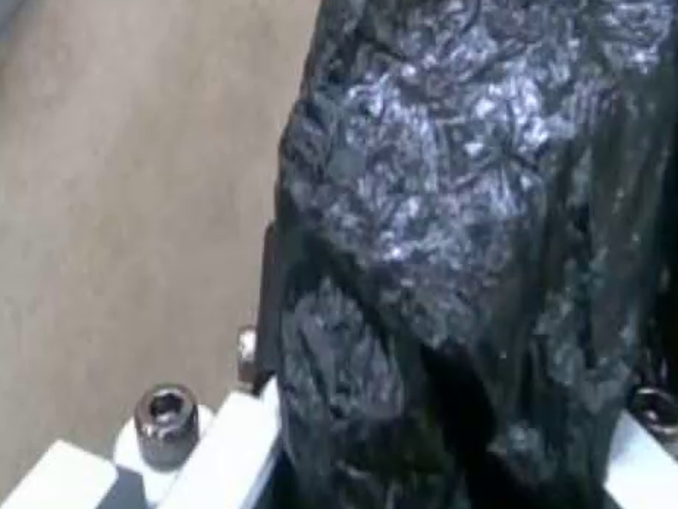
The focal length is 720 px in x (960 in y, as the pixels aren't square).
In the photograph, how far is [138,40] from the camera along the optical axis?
2.007ft

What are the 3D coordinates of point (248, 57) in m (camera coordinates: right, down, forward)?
(-0.077, -0.125, 0.599)

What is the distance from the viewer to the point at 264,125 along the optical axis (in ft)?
1.88

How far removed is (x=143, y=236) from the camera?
0.54 meters

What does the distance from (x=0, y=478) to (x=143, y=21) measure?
12.09 inches

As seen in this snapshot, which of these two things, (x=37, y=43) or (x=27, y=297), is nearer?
(x=27, y=297)

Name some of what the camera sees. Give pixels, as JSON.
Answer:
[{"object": "bag", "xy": [501, 137]}]

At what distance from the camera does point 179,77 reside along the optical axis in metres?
0.60

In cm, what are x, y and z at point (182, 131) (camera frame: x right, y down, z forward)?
(-12.7, -7.5, 57.5)

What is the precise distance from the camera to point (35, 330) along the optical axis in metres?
0.52

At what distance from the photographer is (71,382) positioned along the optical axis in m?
0.50

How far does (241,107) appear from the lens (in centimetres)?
58.1

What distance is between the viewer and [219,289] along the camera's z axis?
52.1 centimetres

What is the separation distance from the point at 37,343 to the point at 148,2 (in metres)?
0.25

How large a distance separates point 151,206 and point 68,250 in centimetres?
6.8

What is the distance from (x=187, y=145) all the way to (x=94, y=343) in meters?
0.14
